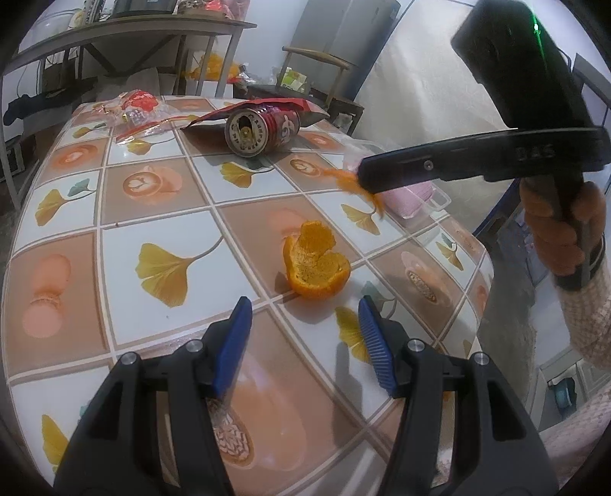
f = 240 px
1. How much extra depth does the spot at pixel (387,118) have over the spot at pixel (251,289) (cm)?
Roughly 143.7 cm
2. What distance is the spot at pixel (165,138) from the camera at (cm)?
Roughly 24.4 cm
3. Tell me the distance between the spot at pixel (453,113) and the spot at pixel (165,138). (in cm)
Roughly 170.5 cm
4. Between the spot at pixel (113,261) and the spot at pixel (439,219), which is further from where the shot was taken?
The spot at pixel (439,219)
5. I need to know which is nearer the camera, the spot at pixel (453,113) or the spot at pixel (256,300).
The spot at pixel (256,300)
